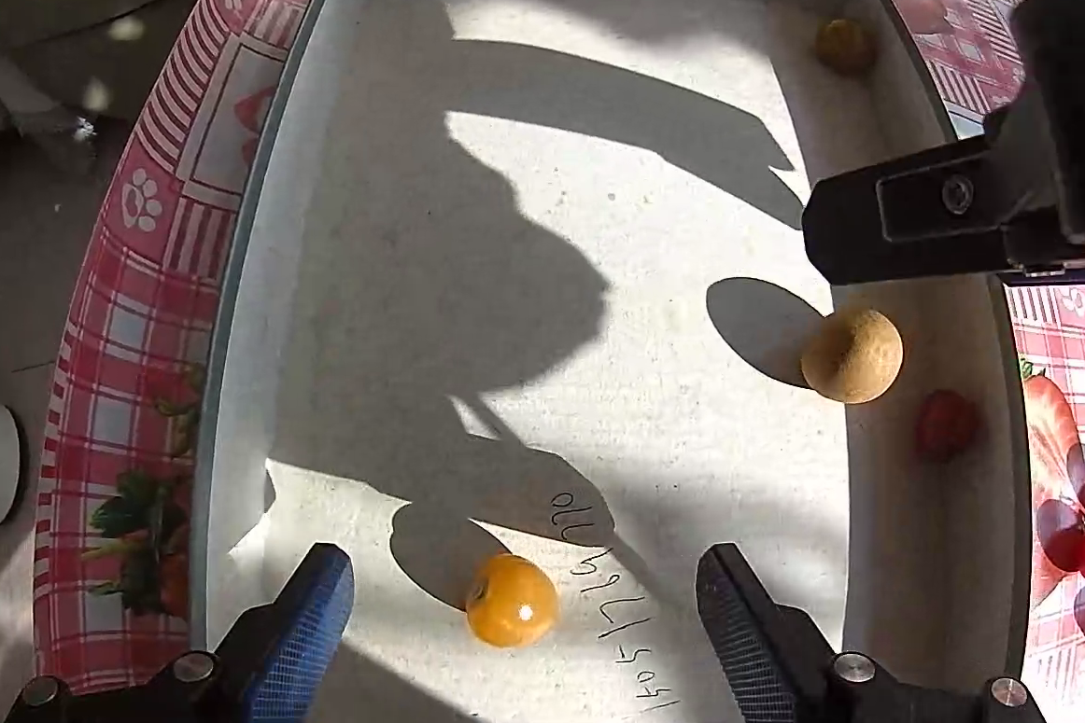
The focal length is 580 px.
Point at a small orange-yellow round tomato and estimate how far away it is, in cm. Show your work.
Location: (510, 602)
Edge pixels: (470, 585), (553, 621)
Size in pixels = sqrt((553 - 470)^2 + (621 - 585)^2) = 90 px
Physical size: about 2.1 cm
Depth = focal length * physical size / size in pixels = 580 * 2.1 / 90 = 13.5 cm
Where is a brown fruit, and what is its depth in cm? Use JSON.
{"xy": [852, 357], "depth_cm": 12.8}
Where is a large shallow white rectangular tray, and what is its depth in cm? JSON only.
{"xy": [520, 298], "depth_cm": 16.0}
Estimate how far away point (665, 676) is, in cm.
13.6
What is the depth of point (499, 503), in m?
0.148
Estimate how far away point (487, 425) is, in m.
0.153
